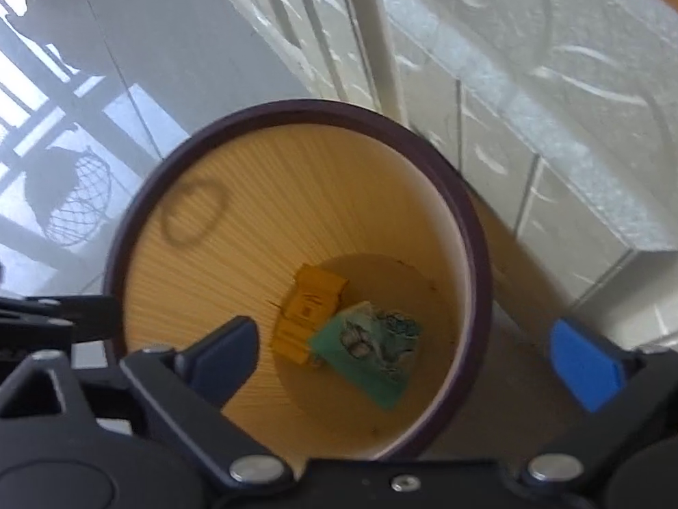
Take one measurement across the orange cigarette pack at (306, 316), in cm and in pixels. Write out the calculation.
Real span ≈ 9.8 cm
Edges: (290, 359), (325, 270)
Apparent span = √((325 − 290)² + (359 − 270)²) = 96 px
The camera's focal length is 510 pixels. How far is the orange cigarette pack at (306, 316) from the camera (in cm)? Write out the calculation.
Distance = focal length × real span ÷ apparent span = 510 × 9.8 ÷ 96 = 52.1 cm
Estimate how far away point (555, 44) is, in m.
0.136
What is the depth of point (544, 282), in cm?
29.0
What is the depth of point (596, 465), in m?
0.056
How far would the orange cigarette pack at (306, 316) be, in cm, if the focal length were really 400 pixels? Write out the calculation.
Distance = focal length × real span ÷ apparent span = 400 × 9.8 ÷ 96 = 40.8 cm
